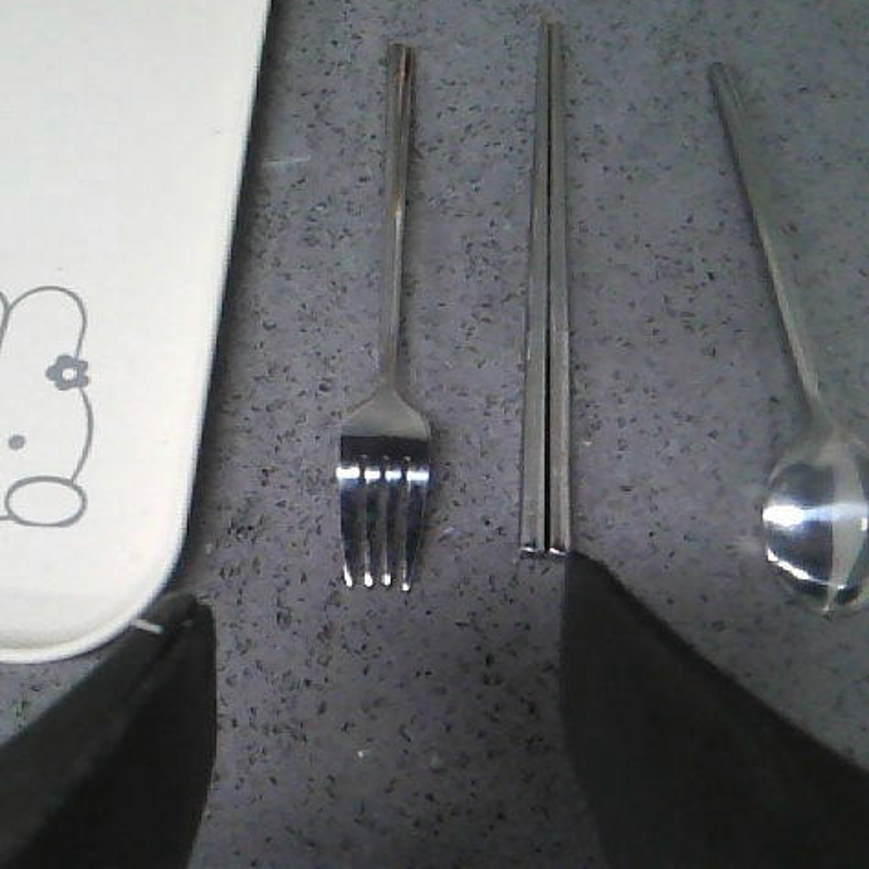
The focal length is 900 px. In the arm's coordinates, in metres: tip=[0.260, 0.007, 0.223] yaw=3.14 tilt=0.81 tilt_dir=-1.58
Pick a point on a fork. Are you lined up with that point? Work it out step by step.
Fork: at (384, 470)
Going straight down, the gripper lands at: (399, 744)
Error right in the picture ≈ -0.002 m
Error up in the picture ≈ 0.065 m
Picture right, in the arm's axes = (cos(yaw), sin(yaw)) = (cos(3.14), sin(3.14)) = (-1.000, 0.002)
Picture up, in the arm's axes = (-sin(yaw), cos(yaw)) = (-0.002, -1.000)
Move = error right × picture right + error up × picture up = -0.002 × (-1.000, 0.002) + 0.065 × (-0.002, -1.000) = (0.002, -0.065) m
Goal = tip + move = (0.260, 0.007) + (0.002, -0.065) = (0.262, -0.058) m
Distance to move = √(0.002² + (-0.065)²) = 0.065 m
Lined up (within 0.02 m)? 0.065 ≥ 0.02, so no
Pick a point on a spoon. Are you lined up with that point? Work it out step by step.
Spoon: at (831, 503)
Going straight down, the gripper lands at: (399, 744)
Error right in the picture ≈ 0.117 m
Error up in the picture ≈ 0.058 m
Picture right, in the arm's axes = (cos(yaw), sin(yaw)) = (cos(3.14), sin(3.14)) = (-1.000, 0.002)
Picture up, in the arm's axes = (-sin(yaw), cos(yaw)) = (-0.002, -1.000)
Move = error right × picture right + error up × picture up = 0.117 × (-1.000, 0.002) + 0.058 × (-0.002, -1.000) = (-0.117, -0.058) m
Goal = tip + move = (0.260, 0.007) + (-0.117, -0.058) = (0.143, -0.051) m
Distance to move = √((-0.117)² + (-0.058)²) = 0.131 m
Lined up (within 0.02 m)? 0.131 ≥ 0.02, so no
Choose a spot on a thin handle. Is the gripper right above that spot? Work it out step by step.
Thin handle: at (400, 61)
Going straight down, the gripper lands at: (399, 744)
Error right in the picture ≈ 0.007 m
Error up in the picture ≈ 0.214 m
Picture right, in the arm's axes = (cos(yaw), sin(yaw)) = (cos(3.14), sin(3.14)) = (-1.000, 0.002)
Picture up, in the arm's axes = (-sin(yaw), cos(yaw)) = (-0.002, -1.000)
Move = error right × picture right + error up × picture up = 0.007 × (-1.000, 0.002) + 0.214 × (-0.002, -1.000) = (-0.007, -0.214) m
Goal = tip + move = (0.260, 0.007) + (-0.007, -0.214) = (0.253, -0.207) m
Distance to move = √((-0.007)² + (-0.214)²) = 0.214 m
Lined up (within 0.02 m)? 0.214 ≥ 0.02, so no
